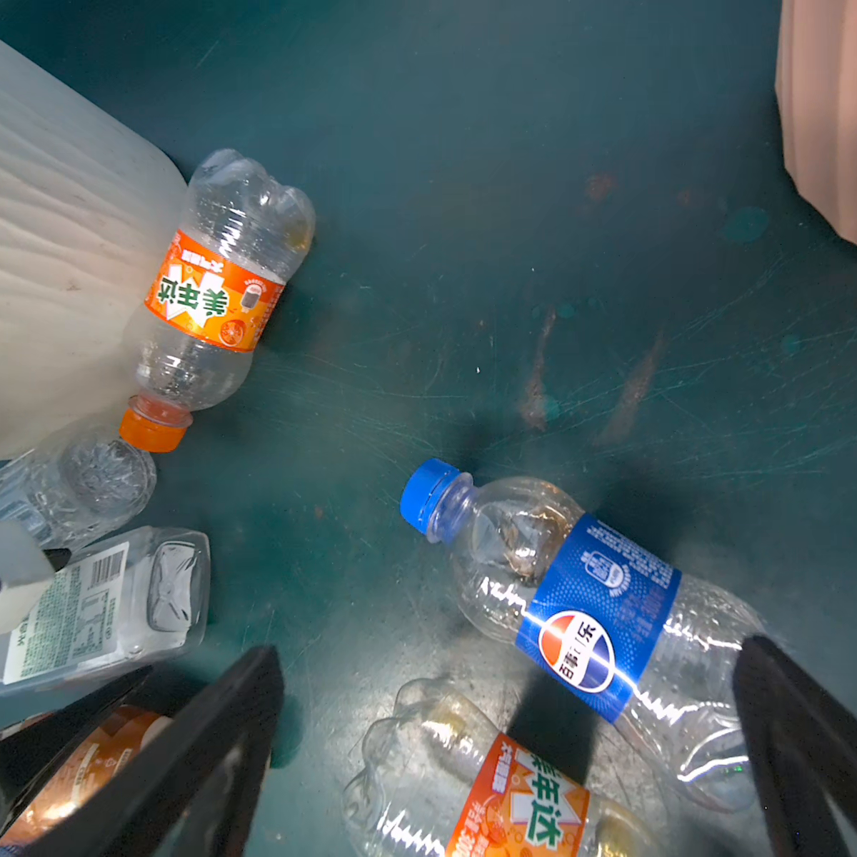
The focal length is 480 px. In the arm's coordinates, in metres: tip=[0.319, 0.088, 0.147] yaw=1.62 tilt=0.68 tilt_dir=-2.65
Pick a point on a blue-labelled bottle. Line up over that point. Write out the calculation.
Blue-labelled bottle: pixel (588, 616)
Spot straight below the gripper: (561, 574)
Error right in the image ≈ 0.009 m
Error up in the image ≈ -0.012 m
Image right, in the arm's axes = (cos(yaw), sin(yaw)) = (cos(1.62), sin(1.62)) = (-0.049, 0.999)
Image up, in the arm's axes = (-sin(yaw), cos(yaw)) = (-0.999, -0.049)
Move = error right · image right + error up · image up = 0.009 · (-0.049, 0.999) + (-0.012) · (-0.999, -0.049) = (0.012, 0.010) m
Target = tip + move = (0.319, 0.088) + (0.012, 0.010) = (0.331, 0.098) m
Distance to move = √(0.012² + 0.010²) = 0.016 m
Already lined up (within 0.02 m)? 0.016 < 0.02, so yes
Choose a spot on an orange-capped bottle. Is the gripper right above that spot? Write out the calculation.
Orange-capped bottle: pixel (213, 297)
Spot straight below the gripper: (561, 574)
Error right in the image ≈ -0.175 m
Error up in the image ≈ 0.115 m
Image right, in the arm's axes = (cos(yaw), sin(yaw)) = (cos(1.62), sin(1.62)) = (-0.049, 0.999)
Image up, in the arm's axes = (-sin(yaw), cos(yaw)) = (-0.999, -0.049)
Move = error right · image right + error up · image up = -0.175 · (-0.049, 0.999) + 0.115 · (-0.999, -0.049) = (-0.106, -0.180) m
Target = tip + move = (0.319, 0.088) + (-0.106, -0.180) = (0.213, -0.092) m
Distance to move = √((-0.106)² + (-0.180)²) = 0.209 m
Lined up (within 0.02 m)? 0.209 ≥ 0.02, so no
